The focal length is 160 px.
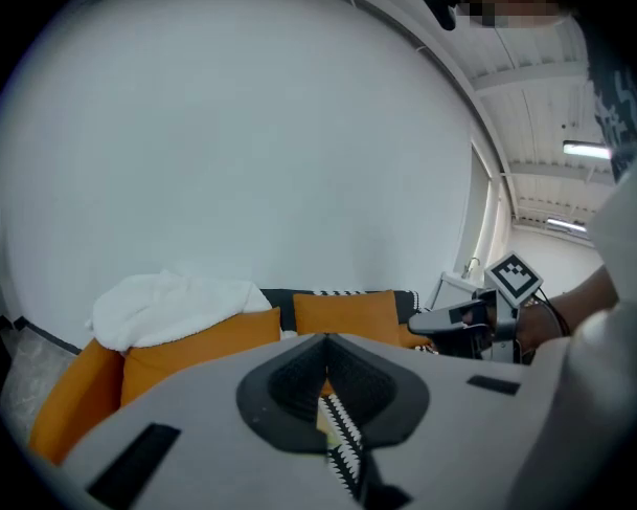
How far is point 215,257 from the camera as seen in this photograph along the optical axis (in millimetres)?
522

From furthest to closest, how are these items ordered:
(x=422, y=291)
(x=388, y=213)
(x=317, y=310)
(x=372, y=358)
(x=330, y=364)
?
(x=422, y=291) > (x=388, y=213) > (x=317, y=310) > (x=330, y=364) > (x=372, y=358)

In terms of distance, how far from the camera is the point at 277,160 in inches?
21.09

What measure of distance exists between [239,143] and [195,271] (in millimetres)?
491

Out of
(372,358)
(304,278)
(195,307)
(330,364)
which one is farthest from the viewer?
(304,278)

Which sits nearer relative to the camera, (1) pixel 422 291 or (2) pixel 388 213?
(2) pixel 388 213

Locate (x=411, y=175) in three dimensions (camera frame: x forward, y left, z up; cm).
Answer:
(80.3, -55.2, 47.6)

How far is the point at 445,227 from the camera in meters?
1.05

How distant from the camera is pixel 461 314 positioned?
14.8 cm

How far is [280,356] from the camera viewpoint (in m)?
0.07

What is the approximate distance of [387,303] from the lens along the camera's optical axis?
27.86 inches

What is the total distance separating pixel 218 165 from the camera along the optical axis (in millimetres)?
459

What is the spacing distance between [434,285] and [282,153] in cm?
144.6

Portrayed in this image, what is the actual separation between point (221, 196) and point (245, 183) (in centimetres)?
9.6

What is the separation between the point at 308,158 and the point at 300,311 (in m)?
0.60

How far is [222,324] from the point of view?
39.4cm

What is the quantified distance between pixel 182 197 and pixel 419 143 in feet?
4.18

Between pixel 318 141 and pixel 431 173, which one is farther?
pixel 431 173

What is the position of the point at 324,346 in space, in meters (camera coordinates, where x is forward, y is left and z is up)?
(0.098, -0.004, -0.062)

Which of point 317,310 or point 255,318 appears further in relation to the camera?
point 317,310

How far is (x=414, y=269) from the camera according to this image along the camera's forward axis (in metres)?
0.99

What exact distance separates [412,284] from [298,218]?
919 mm

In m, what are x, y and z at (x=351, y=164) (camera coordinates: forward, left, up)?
(0.653, -0.151, 0.409)
